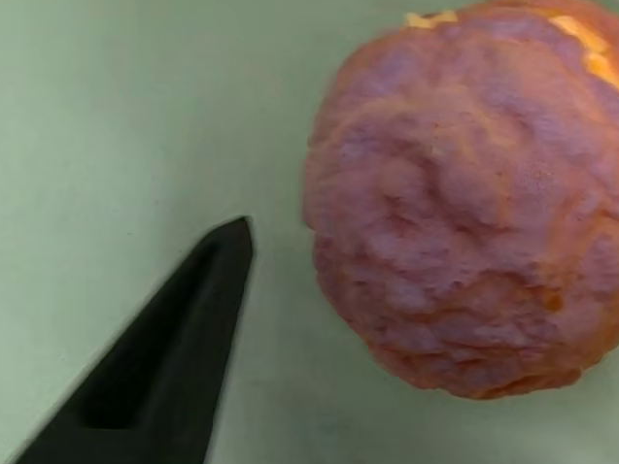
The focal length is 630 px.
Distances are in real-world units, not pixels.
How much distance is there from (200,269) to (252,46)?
69 millimetres

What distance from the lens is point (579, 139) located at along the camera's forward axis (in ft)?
0.28

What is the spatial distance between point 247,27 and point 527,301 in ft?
0.32

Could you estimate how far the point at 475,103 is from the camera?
91 mm

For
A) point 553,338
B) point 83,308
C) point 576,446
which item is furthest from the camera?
point 83,308

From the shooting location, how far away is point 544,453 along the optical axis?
0.455 ft

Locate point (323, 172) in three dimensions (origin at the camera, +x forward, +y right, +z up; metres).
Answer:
(0.100, 0.002, 0.009)

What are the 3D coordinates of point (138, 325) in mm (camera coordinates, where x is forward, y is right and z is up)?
(92, -23, -13)

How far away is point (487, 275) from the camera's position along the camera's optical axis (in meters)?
0.09

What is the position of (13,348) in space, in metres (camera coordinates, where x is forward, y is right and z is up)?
(0.162, -0.070, -0.029)

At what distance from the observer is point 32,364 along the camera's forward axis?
161mm

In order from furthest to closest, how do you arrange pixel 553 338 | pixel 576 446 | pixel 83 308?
pixel 83 308 → pixel 576 446 → pixel 553 338

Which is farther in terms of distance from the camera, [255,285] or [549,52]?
[255,285]

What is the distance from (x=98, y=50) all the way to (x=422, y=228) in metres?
0.10

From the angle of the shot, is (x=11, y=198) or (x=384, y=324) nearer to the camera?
(x=384, y=324)

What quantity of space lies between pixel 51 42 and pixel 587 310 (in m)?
0.14

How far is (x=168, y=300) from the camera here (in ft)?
0.32

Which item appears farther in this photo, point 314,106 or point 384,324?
point 314,106

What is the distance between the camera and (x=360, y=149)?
9.6 centimetres

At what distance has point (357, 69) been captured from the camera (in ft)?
0.34

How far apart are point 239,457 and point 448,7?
11.7 centimetres

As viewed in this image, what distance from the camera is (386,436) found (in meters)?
0.15

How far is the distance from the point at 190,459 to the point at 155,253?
77 millimetres
